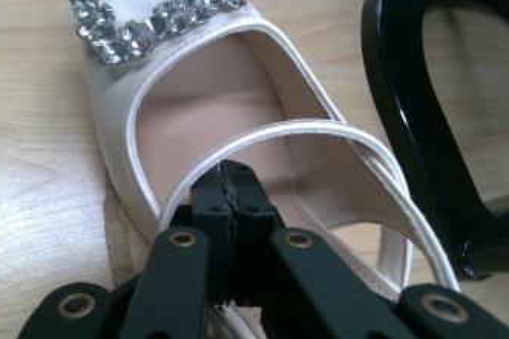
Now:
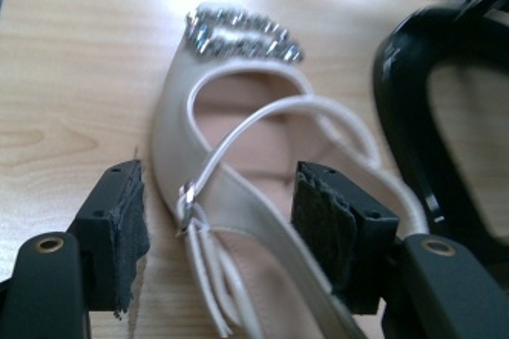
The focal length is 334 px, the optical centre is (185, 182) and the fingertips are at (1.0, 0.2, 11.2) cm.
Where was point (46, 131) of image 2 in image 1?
out of view
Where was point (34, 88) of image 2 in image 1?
out of view
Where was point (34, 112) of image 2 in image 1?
out of view
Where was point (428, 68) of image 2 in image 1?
[421, 13]
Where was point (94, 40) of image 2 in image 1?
[29, 24]
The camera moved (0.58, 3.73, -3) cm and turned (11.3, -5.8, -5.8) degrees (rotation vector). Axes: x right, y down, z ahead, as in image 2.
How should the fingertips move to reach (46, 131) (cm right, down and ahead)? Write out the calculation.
Same point in image 1: out of view, so can't triangulate
Depth ≈ 16.0 cm
Right of the camera = (x − centre x) × depth ÷ focal length = (46 − 185) × 16.0 ÷ 334 = -6.7 cm
Down from the camera = (y − centre y) × depth ÷ focal length = (131 − 182) × 16.0 ÷ 334 = -2.4 cm
Offset = (right, down, depth) − fingertips = (-6.7, -2.4, 16.0) − (1.0, 0.2, 11.2) = (-7.7, -2.6, 4.8) cm
Between the fingers? no
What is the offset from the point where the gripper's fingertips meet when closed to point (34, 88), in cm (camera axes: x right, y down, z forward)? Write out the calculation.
Same point in image 1: out of view, so can't triangulate
Depth ≈ 16.7 cm
Right of the camera = (x − centre x) × depth ÷ focal length = (34 − 185) × 16.7 ÷ 334 = -7.5 cm
Down from the camera = (y − centre y) × depth ÷ focal length = (88 − 182) × 16.7 ÷ 334 = -4.7 cm
Offset = (right, down, depth) − fingertips = (-7.5, -4.7, 16.7) − (1.0, 0.2, 11.2) = (-8.5, -4.9, 5.5) cm
Between the fingers? no
